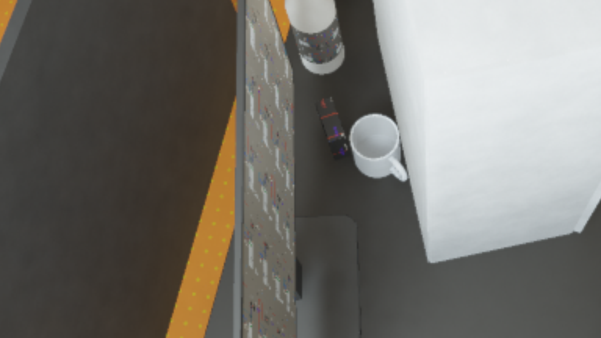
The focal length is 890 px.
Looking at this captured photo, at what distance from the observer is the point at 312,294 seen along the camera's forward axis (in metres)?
1.42

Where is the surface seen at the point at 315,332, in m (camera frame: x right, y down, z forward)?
(0.025, 0.255, 1.398)

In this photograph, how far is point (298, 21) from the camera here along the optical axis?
1386mm

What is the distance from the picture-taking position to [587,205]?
4.157ft

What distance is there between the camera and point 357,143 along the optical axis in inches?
58.42

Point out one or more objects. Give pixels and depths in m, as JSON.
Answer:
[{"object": "bottle", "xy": [313, 17], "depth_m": 1.375}, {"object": "box", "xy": [332, 129], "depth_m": 1.421}]

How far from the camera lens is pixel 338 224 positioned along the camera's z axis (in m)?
1.45

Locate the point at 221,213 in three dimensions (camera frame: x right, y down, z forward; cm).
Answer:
(-18.3, 10.5, 214.8)

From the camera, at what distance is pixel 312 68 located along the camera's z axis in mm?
1542

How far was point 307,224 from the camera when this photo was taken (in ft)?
4.78

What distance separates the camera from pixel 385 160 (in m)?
1.41
